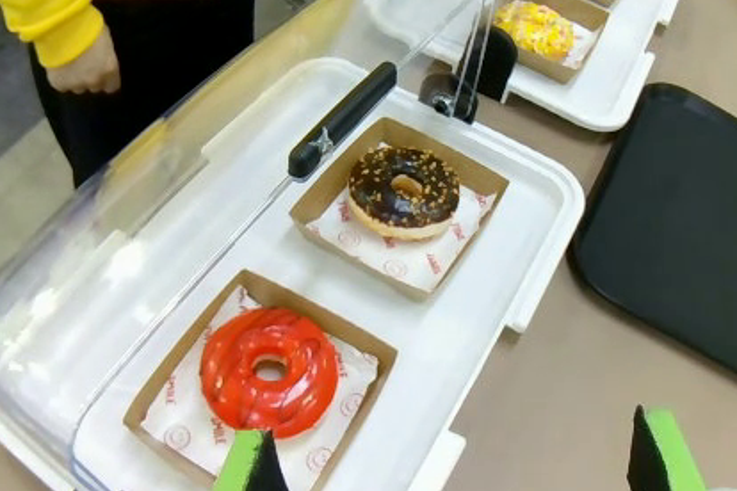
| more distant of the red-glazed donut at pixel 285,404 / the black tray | black tray |
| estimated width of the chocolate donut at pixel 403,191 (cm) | 8.9 |
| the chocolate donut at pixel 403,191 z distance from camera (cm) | 52.4 |
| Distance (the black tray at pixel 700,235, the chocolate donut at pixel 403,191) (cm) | 30.1 |
